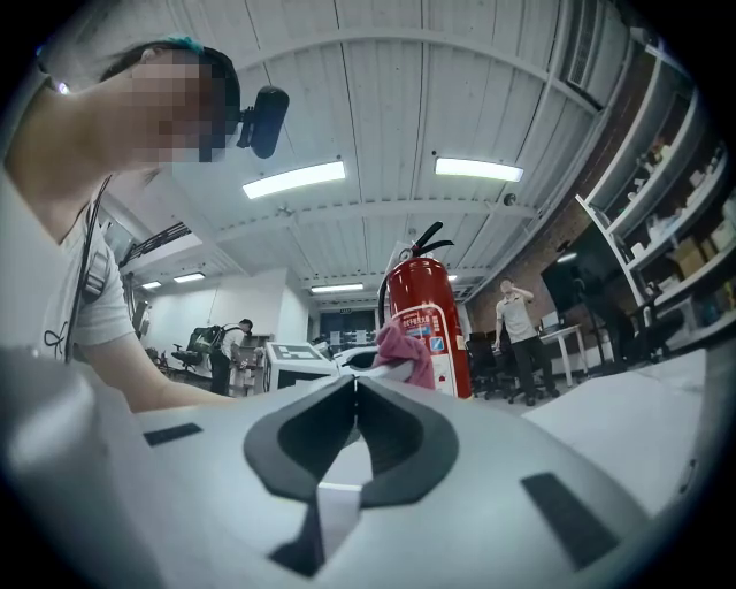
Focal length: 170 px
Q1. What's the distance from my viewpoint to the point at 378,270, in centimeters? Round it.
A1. Its depth is about 404 cm.

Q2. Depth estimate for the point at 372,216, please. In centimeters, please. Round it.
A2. 263 cm.

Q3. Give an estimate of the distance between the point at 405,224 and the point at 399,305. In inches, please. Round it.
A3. approx 112 in

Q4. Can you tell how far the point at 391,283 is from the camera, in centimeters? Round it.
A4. It's about 34 cm away.

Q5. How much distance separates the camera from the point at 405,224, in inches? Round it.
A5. That's 110 in.

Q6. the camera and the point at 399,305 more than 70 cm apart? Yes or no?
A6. no

